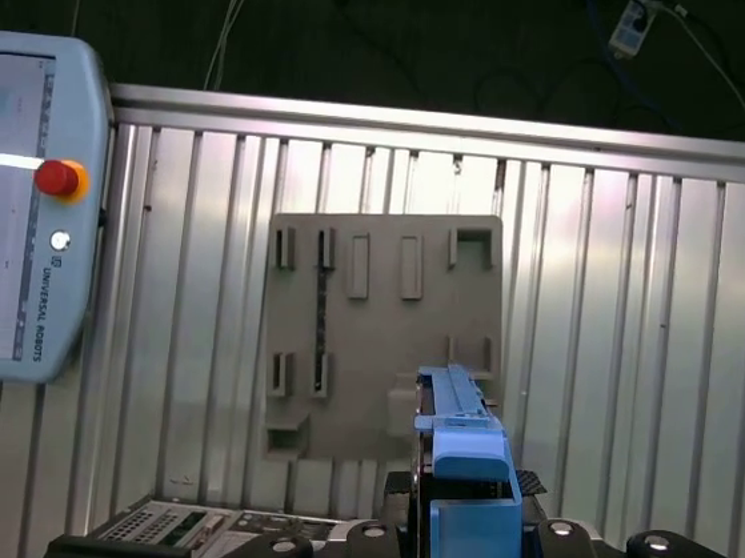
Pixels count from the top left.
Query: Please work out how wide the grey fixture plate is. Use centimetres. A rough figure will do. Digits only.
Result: 21
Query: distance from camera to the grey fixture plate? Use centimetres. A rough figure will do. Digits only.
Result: 47
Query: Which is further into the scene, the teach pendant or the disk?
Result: teach pendant
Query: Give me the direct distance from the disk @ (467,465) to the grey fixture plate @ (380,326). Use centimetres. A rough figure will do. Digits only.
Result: 34
